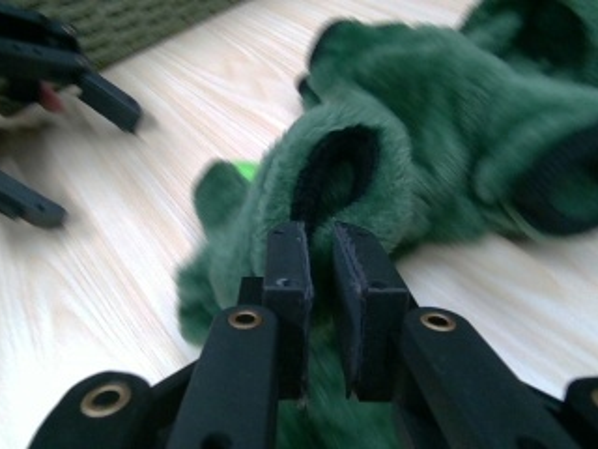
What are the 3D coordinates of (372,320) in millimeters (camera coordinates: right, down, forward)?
(13, 17, 74)

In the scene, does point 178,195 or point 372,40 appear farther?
point 178,195

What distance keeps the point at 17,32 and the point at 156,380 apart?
21.1 centimetres

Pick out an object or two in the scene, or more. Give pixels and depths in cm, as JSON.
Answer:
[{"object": "green plush", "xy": [443, 122], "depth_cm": 16.6}]

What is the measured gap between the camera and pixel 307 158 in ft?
0.381

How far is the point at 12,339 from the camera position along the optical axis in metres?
0.181

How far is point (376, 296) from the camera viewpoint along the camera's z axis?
74mm

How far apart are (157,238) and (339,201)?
4.64 inches

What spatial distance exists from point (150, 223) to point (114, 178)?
0.159 feet

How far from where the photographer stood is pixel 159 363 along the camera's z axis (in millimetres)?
167

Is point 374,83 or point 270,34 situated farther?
point 270,34

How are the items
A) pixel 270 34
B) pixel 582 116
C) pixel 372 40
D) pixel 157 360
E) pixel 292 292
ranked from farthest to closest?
pixel 270 34, pixel 372 40, pixel 157 360, pixel 582 116, pixel 292 292

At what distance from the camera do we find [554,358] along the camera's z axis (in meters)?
0.156

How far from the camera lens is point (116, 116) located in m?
0.253

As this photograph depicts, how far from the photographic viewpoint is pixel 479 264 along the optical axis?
18.2cm

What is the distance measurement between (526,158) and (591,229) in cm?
4.0

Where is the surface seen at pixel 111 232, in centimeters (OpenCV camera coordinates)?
(-10.2, 0.5, 21.4)

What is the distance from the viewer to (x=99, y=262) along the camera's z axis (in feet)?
0.664
